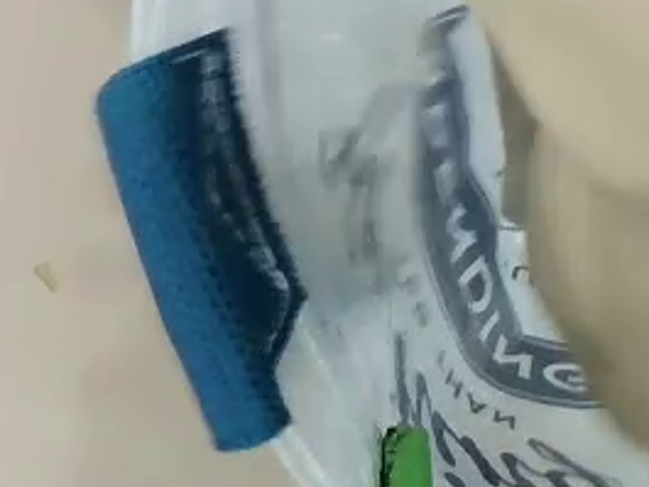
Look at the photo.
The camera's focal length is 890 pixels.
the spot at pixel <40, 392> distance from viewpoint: 367 mm.
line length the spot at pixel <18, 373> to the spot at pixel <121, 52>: 143 mm.
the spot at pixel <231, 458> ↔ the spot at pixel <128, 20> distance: 185 mm.
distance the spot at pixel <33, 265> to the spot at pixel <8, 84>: 76 mm.
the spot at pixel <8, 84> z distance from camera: 352 mm.
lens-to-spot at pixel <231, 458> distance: 364 mm.
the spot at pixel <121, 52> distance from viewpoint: 348 mm.
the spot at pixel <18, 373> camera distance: 366 mm.
